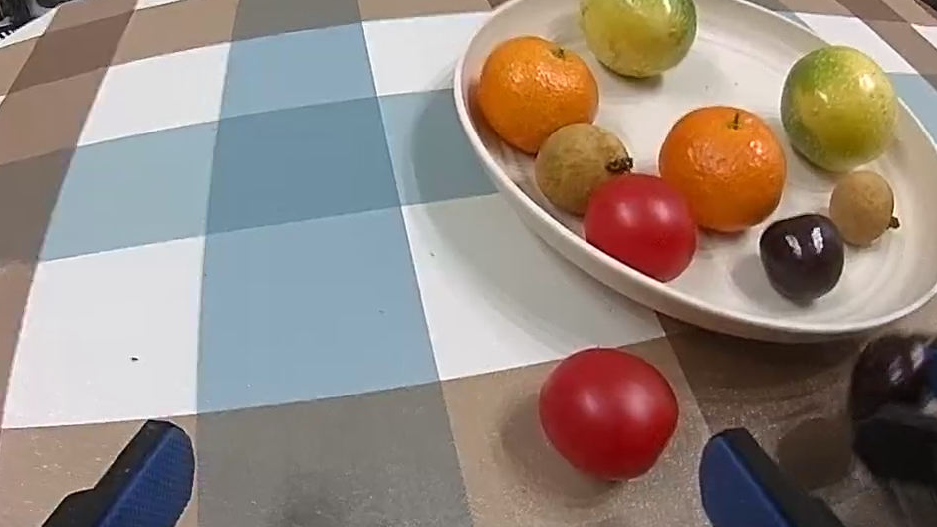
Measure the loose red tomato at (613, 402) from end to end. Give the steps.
Physical span ≈ 3.6 cm
Endpoints: (571, 464), (644, 358)
Apparent span = √((644 − 571)² + (464 − 358)²) = 129 px
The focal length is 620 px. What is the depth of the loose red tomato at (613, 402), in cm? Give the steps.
Distance from the camera = focal length × physical span ÷ apparent span = 620 × 3.6 ÷ 129 = 17.3 cm
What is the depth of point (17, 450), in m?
0.17
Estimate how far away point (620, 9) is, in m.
0.28
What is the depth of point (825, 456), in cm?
17.8
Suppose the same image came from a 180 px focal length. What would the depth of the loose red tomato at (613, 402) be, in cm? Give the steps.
Distance from the camera = focal length × physical span ÷ apparent span = 180 × 3.6 ÷ 129 = 5.0 cm
